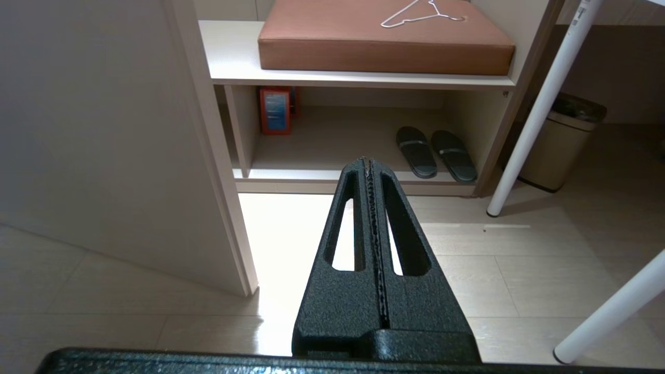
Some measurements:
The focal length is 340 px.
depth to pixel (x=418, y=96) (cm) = 139.8
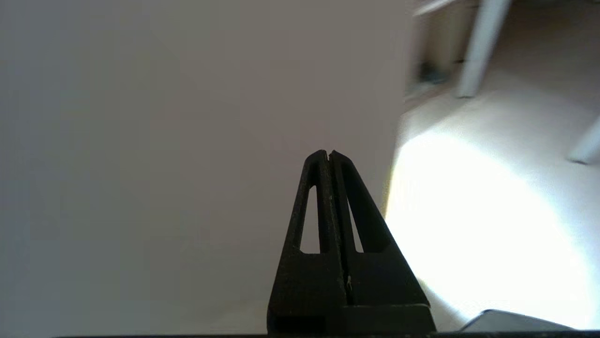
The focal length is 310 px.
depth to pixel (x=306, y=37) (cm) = 33.8
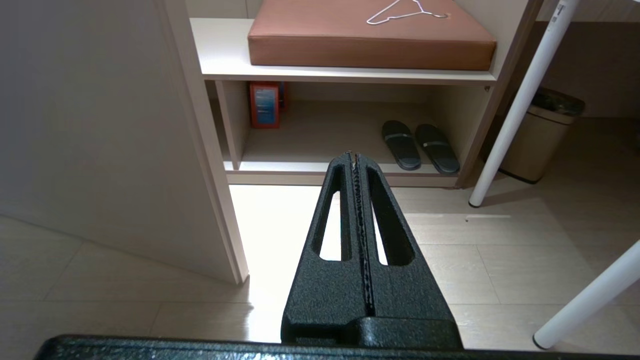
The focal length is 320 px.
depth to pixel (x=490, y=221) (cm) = 104.0
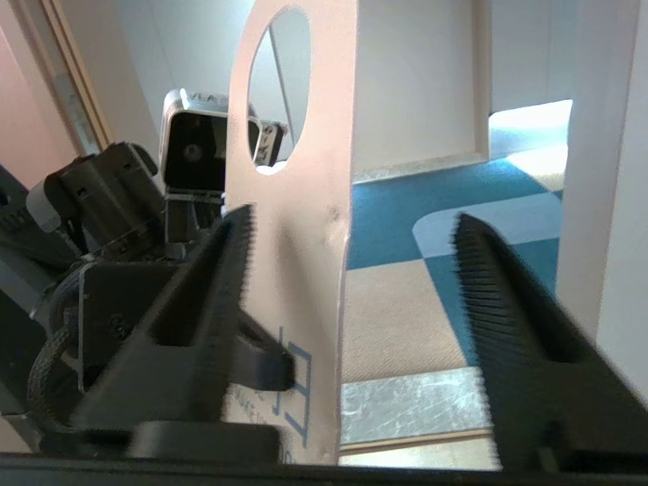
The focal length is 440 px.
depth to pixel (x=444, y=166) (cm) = 272.5
